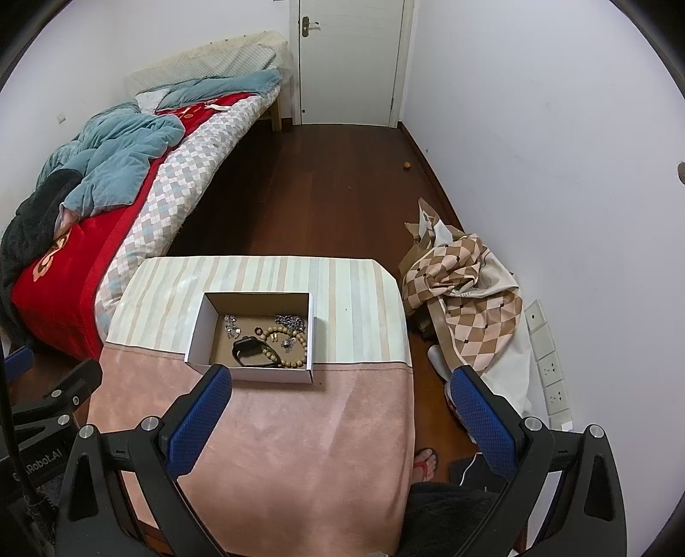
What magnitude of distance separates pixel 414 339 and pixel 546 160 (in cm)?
76.1

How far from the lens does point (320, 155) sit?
5.424 feet

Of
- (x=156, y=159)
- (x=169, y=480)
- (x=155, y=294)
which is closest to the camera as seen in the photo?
(x=169, y=480)

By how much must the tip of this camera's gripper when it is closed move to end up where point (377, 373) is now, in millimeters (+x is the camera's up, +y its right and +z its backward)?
(-93, 56, -264)

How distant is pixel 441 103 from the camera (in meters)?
1.169

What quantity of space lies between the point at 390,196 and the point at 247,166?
0.973 meters

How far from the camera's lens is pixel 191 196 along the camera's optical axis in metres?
0.680

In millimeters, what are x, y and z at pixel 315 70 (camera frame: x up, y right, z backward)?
(1783, -207, -1577)

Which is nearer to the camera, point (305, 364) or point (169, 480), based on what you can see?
point (169, 480)

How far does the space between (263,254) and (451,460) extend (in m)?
1.088

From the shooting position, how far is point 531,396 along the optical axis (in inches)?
24.03

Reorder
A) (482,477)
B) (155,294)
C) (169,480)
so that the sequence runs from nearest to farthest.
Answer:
(169,480), (155,294), (482,477)

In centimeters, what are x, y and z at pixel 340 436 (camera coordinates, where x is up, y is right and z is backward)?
(-21.0, -0.1, -33.8)

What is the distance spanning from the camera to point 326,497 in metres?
0.283

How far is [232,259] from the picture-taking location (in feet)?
1.684

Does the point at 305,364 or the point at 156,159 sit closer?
the point at 305,364

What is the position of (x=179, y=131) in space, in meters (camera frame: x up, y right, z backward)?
(0.629, -0.637, -0.755)

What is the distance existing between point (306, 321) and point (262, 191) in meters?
1.195

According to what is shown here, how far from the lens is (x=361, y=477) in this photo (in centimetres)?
30.3

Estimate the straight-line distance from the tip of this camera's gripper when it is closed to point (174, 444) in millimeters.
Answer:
89

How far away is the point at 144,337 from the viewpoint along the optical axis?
0.398 metres

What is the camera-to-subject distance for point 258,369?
0.321m

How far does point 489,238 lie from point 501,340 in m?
0.470

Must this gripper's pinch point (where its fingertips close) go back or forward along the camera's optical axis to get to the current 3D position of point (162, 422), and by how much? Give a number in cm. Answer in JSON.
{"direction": "back", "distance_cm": 6.5}

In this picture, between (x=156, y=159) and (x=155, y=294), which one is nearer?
(x=155, y=294)

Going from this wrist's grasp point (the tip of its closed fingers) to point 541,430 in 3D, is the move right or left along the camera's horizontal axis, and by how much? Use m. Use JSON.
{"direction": "right", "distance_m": 0.064}

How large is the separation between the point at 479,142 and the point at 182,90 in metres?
2.062
